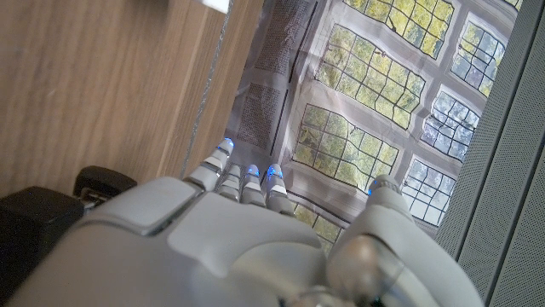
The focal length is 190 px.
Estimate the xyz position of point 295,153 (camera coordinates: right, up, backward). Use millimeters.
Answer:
(59, 20, -585)

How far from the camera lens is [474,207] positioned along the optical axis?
1.202 metres

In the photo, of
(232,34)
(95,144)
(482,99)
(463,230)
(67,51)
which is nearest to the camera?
(67,51)

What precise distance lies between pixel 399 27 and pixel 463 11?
0.243 m

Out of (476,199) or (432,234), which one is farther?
(476,199)

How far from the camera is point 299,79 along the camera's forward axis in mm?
539

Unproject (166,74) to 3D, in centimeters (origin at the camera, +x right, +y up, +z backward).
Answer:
(-11.7, 8.4, -20.2)

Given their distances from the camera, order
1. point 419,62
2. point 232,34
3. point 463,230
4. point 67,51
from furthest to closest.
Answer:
point 463,230
point 419,62
point 232,34
point 67,51

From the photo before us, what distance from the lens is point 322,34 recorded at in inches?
20.93

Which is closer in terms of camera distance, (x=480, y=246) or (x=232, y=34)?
(x=232, y=34)

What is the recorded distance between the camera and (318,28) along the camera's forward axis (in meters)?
0.532

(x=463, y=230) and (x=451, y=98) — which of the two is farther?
(x=463, y=230)

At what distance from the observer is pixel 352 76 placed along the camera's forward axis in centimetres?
54.3

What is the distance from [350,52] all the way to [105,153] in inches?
23.10

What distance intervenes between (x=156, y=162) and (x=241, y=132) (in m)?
0.361

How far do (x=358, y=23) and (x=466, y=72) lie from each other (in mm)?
406

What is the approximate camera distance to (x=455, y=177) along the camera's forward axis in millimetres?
655

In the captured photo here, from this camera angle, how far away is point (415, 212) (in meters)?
0.644

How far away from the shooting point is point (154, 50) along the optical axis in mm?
173

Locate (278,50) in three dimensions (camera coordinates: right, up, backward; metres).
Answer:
(0.008, 0.288, -0.539)

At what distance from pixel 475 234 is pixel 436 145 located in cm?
97.0

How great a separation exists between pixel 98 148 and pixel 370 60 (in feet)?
2.075

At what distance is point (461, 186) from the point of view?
130.0cm
